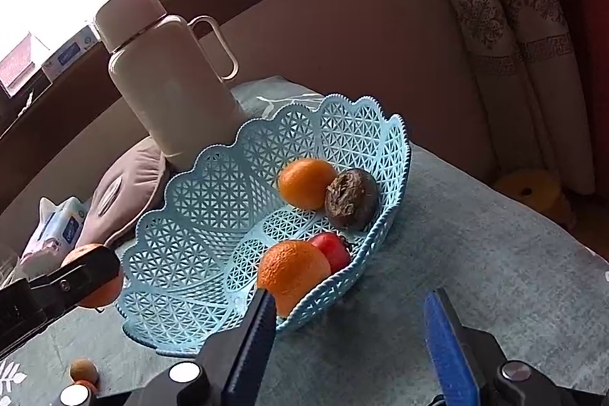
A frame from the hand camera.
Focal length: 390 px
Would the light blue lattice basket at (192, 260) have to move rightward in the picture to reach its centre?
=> yes
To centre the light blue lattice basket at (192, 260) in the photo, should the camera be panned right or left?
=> left
